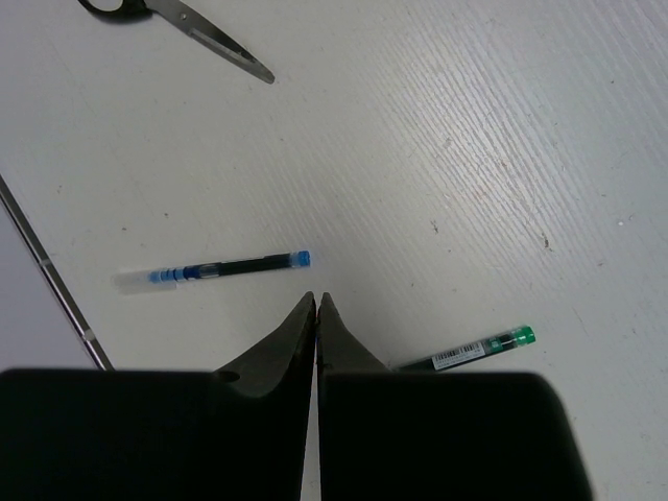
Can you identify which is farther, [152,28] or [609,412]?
[152,28]

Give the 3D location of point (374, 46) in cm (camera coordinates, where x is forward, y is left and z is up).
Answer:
(23.8, -2.3, 12.3)

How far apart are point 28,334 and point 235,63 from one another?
256 millimetres

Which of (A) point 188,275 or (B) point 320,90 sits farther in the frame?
(A) point 188,275

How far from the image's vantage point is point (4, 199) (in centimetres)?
30.5

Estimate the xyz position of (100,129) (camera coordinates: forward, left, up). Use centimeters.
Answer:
(28.1, 16.2, 8.8)

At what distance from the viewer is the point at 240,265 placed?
0.264 metres

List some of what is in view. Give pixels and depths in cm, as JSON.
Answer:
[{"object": "blue pen", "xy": [214, 272], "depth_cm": 26.7}, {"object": "green pen", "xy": [482, 348], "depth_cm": 23.5}]

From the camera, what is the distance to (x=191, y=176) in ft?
0.887

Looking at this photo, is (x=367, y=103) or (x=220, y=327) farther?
(x=220, y=327)

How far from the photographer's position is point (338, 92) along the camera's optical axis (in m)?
0.245

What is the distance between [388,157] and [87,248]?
0.223m

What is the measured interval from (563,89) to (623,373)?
0.160 meters

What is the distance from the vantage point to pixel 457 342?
244 millimetres

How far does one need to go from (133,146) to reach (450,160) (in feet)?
0.688

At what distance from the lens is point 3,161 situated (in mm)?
301

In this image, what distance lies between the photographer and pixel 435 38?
0.231 meters

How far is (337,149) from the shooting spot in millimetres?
248
